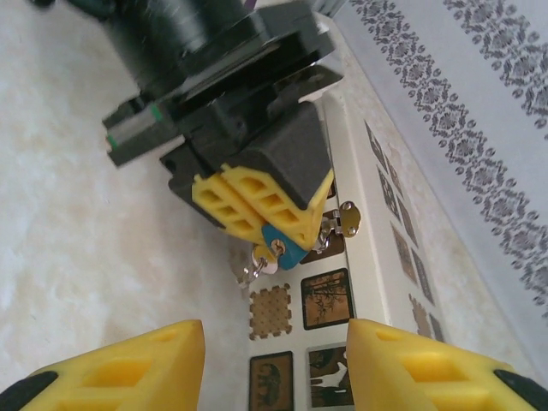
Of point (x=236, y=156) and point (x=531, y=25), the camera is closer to point (x=236, y=156).
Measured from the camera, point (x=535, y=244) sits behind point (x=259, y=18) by 17 in.
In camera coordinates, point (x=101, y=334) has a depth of 8 in.
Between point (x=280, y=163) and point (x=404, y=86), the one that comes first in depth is point (x=280, y=163).
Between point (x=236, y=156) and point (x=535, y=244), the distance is 23 in.
